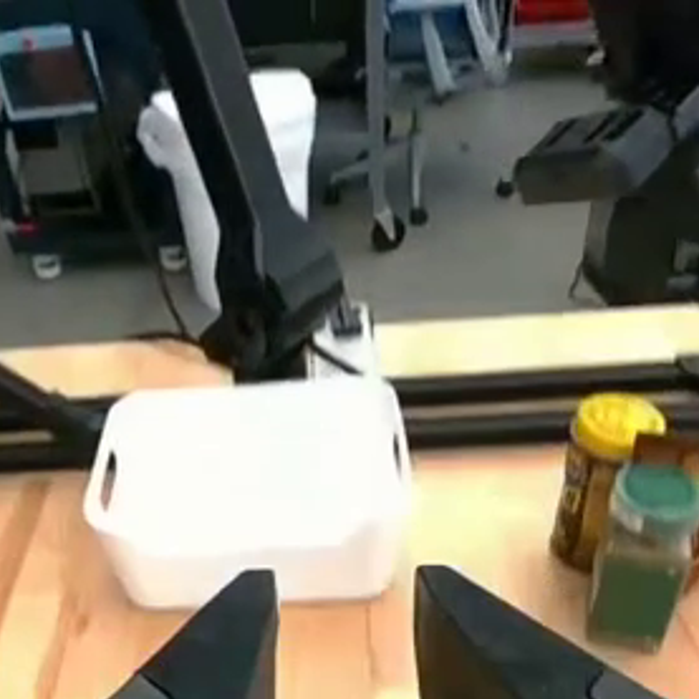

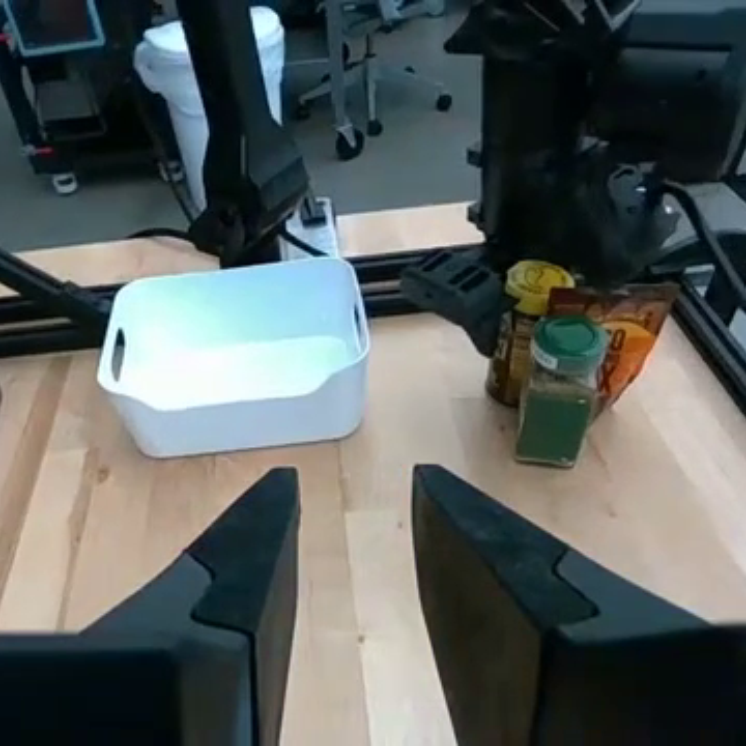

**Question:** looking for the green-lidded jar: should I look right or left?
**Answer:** right

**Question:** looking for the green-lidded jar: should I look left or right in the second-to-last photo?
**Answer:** right

